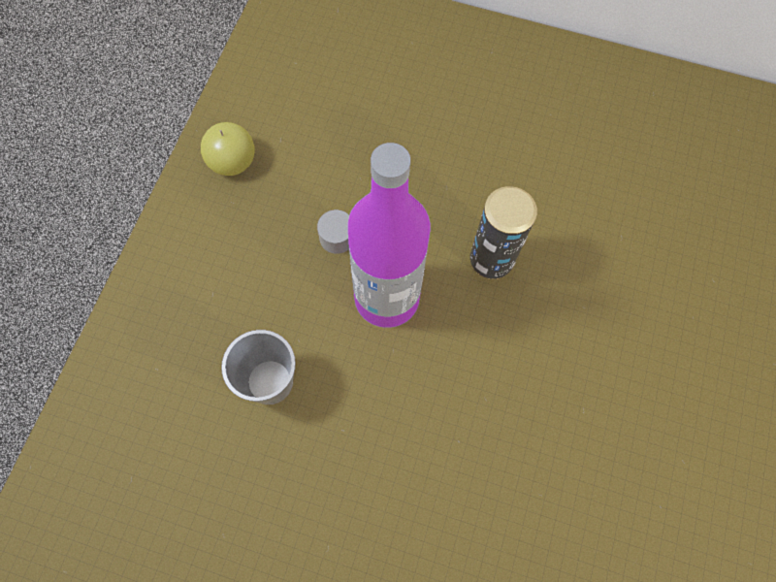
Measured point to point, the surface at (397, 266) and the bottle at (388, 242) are 3.3 cm apart.
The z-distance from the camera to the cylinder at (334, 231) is 79.5 cm.
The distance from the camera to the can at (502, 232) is 69.0 cm.
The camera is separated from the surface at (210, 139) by 80.9 cm.
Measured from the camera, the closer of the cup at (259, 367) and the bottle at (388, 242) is the bottle.
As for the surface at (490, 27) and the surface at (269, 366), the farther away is the surface at (490, 27).
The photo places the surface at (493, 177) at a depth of 85.9 cm.
